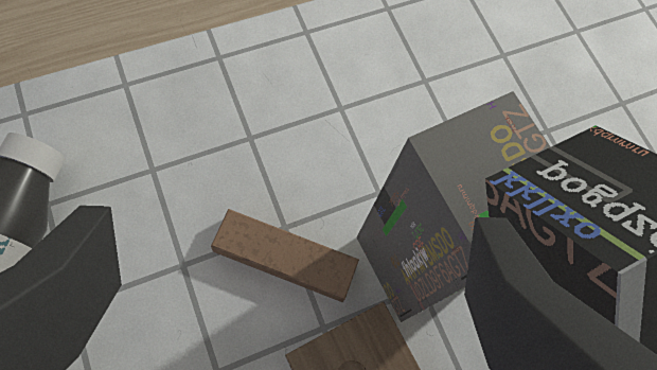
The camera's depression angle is 70°.
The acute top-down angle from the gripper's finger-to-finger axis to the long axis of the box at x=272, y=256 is 19°.
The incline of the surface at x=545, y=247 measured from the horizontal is 90°.
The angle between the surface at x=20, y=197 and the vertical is 43°.
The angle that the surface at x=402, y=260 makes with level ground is 90°.
